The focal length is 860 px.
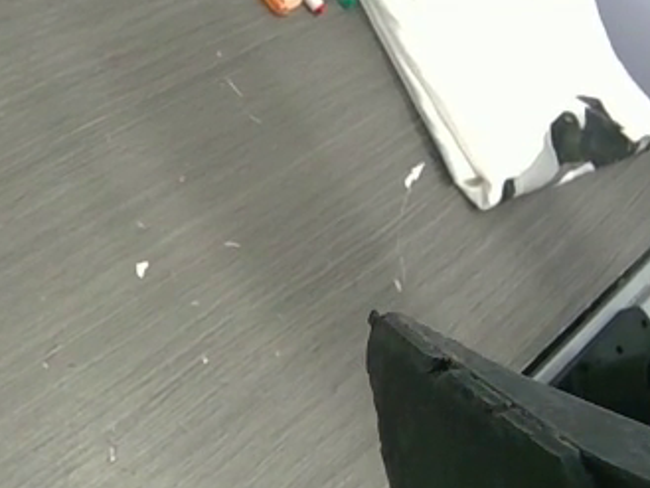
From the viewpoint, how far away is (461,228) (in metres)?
0.643

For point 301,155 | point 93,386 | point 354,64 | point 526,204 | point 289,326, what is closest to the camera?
point 93,386

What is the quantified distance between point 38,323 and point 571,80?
0.485 meters

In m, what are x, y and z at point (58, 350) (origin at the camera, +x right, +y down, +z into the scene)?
(-0.140, 0.057, 0.436)

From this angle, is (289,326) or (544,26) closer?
(289,326)

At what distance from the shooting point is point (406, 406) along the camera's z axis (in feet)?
0.438

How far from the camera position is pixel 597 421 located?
0.100 metres

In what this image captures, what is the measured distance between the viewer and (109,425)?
440mm

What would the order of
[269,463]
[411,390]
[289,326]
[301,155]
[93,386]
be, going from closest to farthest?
[411,390] → [93,386] → [269,463] → [289,326] → [301,155]

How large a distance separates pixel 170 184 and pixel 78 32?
0.371ft

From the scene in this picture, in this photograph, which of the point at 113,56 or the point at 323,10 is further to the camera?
the point at 323,10

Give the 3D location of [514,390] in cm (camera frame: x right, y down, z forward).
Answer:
(2.1, 1.7, 10.7)

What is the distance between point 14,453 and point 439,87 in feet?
1.322

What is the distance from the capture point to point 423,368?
0.126 meters

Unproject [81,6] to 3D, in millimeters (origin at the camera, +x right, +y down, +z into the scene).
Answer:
(-153, -151, 519)

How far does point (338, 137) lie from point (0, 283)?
0.268m

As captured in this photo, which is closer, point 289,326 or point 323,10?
point 289,326

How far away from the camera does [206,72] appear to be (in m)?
0.559

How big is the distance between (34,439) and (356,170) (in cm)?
29.3

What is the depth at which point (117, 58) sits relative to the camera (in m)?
0.521

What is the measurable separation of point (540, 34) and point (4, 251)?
485 mm

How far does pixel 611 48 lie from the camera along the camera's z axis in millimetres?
785

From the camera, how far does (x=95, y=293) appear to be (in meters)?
0.461
